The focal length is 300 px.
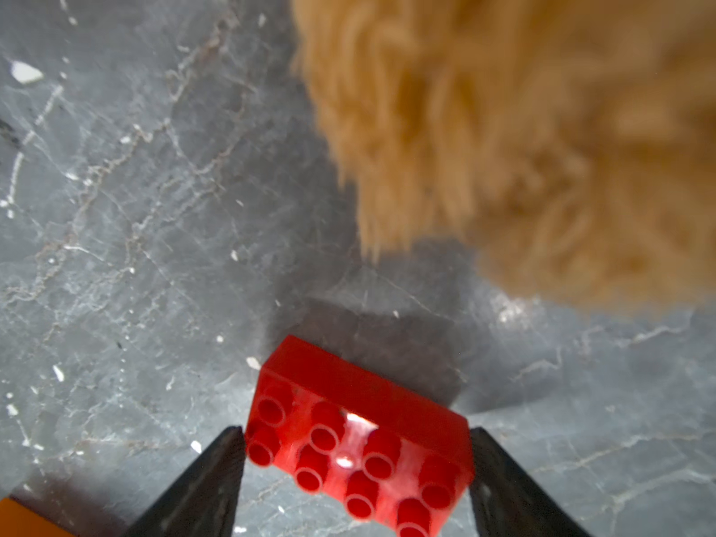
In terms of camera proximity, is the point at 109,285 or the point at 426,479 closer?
the point at 426,479

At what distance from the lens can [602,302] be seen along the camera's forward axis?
87 mm

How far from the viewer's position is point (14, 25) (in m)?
0.08

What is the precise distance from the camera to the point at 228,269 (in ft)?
0.32

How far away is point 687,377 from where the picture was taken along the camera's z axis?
9.1 cm

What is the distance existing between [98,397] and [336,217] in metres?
0.12

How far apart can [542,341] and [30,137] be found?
0.551ft

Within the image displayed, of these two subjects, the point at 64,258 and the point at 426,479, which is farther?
the point at 64,258

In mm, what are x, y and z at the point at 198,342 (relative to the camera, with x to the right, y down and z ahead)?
(-58, 25, 109)

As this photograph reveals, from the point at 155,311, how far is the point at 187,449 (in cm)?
6.0

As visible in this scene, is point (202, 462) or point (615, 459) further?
point (615, 459)

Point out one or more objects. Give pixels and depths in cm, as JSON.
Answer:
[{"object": "loose red brick", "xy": [363, 394], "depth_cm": 9.2}]

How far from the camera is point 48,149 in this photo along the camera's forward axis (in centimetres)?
9.3

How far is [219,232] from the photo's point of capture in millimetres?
95

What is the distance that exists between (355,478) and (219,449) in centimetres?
4.0

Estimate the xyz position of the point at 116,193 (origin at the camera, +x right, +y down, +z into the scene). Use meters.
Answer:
(-0.076, -0.022, 0.095)

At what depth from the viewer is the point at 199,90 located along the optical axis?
82 millimetres

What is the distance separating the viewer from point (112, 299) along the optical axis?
10.8cm
